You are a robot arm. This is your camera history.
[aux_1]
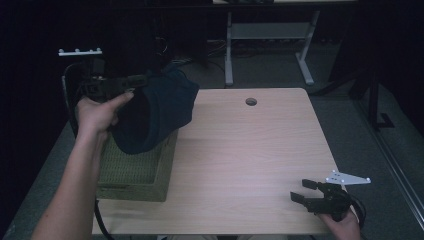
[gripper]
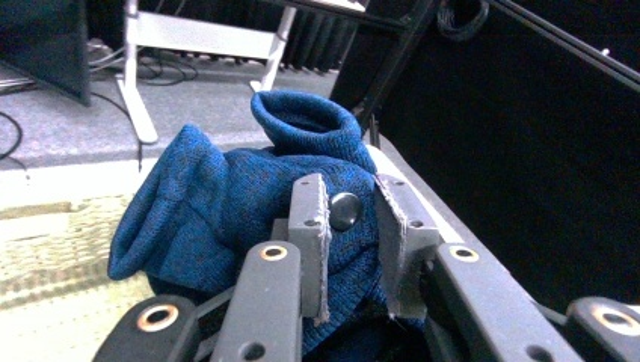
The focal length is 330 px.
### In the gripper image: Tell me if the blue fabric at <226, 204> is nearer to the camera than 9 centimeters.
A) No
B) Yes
A

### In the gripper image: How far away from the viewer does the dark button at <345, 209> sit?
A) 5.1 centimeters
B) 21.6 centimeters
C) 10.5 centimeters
C

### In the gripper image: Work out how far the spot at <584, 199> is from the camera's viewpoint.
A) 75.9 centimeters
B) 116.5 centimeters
B

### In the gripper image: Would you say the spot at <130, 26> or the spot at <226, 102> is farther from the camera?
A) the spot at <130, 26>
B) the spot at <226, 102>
B

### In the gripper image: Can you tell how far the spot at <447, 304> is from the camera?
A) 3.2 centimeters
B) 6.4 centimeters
B

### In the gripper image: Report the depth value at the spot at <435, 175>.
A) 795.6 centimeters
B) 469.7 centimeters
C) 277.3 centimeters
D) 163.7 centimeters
D

